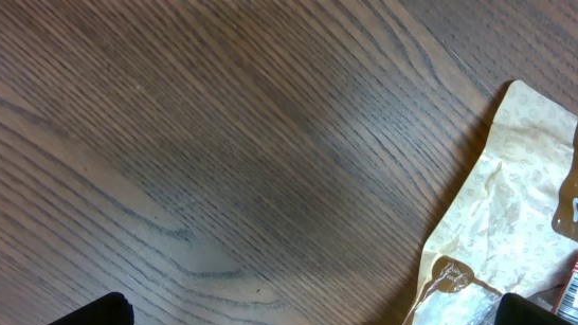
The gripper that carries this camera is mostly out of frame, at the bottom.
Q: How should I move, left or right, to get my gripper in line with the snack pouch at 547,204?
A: Right.
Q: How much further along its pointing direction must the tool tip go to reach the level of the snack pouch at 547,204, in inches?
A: 3 inches.
